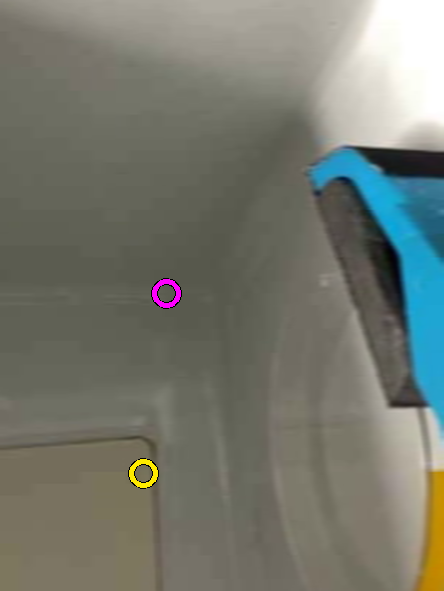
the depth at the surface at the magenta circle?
Around 38.4 cm
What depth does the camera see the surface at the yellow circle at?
Around 34.5 cm
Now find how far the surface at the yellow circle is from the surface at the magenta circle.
Around 9.9 cm
